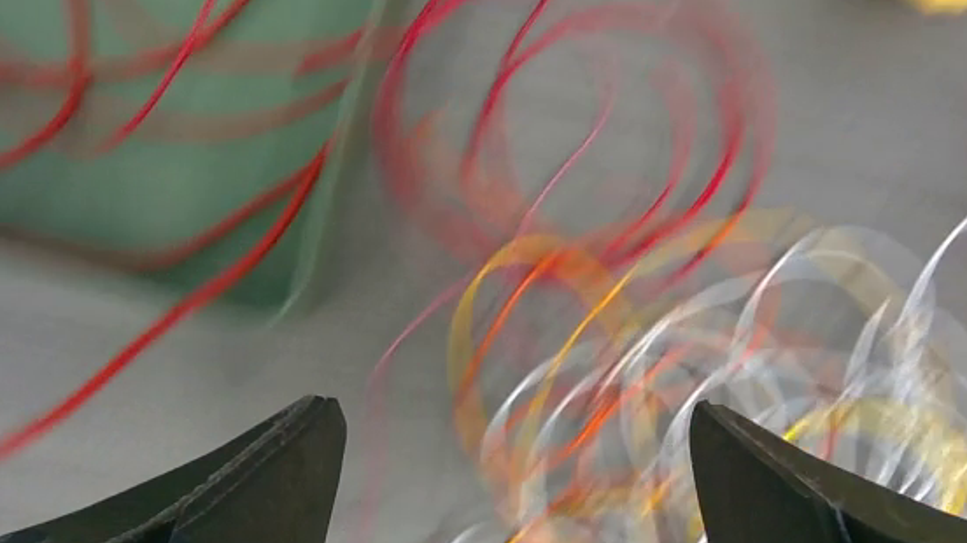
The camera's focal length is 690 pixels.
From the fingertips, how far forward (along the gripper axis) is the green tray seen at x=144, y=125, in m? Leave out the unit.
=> 0.120
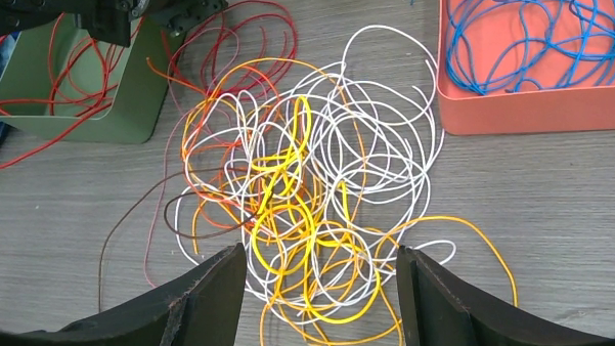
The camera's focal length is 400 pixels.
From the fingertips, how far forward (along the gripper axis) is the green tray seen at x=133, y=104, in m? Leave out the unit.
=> 0.255
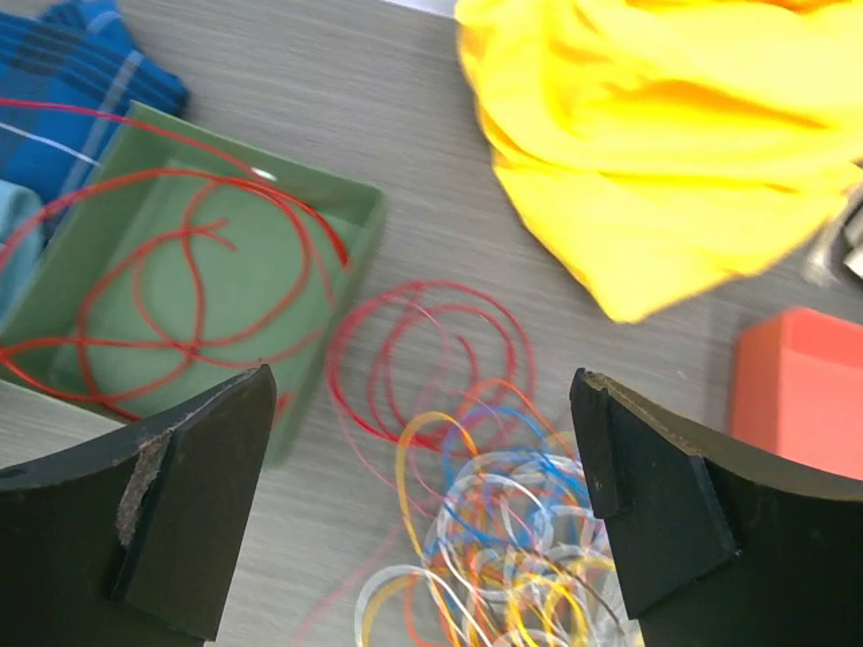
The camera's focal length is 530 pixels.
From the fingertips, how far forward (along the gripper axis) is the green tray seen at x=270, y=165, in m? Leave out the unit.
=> 0.233
